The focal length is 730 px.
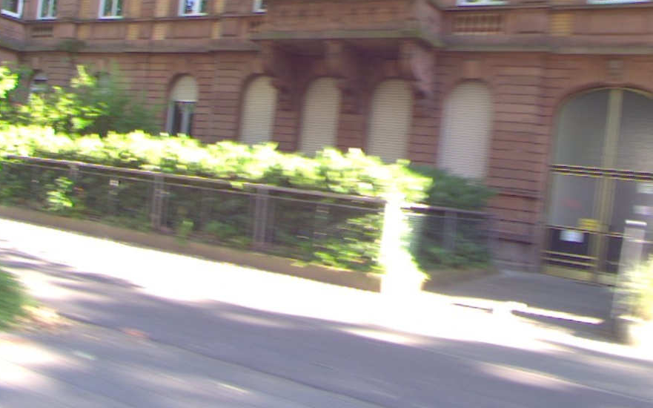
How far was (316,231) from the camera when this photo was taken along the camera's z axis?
1140 cm

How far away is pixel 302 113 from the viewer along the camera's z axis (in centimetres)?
1859

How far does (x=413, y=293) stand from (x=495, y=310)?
1.31m

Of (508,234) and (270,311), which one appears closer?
(270,311)

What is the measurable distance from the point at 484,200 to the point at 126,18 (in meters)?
13.4

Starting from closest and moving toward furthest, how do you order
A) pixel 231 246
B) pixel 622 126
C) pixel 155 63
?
pixel 231 246 < pixel 622 126 < pixel 155 63

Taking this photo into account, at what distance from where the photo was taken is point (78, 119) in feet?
54.6

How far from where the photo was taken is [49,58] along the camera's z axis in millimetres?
23667

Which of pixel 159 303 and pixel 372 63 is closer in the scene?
pixel 159 303

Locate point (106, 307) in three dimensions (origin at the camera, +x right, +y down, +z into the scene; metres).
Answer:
(-2.26, 1.02, 7.51)

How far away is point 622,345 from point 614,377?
1.90 m

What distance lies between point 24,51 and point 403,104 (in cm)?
1379

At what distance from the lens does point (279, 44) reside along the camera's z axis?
17711 mm

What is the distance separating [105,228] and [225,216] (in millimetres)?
2518

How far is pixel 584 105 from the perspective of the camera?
15.4m

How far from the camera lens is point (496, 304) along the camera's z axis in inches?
429

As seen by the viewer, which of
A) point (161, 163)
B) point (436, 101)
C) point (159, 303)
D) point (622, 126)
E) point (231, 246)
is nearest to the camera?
point (159, 303)

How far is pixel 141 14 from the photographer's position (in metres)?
21.9

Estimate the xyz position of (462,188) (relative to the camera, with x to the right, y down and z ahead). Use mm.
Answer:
(2612, -288, 14009)

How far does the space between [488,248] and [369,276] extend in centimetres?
433

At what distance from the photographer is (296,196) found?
1195 cm

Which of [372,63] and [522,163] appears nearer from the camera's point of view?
[522,163]

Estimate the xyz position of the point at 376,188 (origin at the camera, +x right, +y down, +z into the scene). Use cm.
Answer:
(76, -24, 1129)
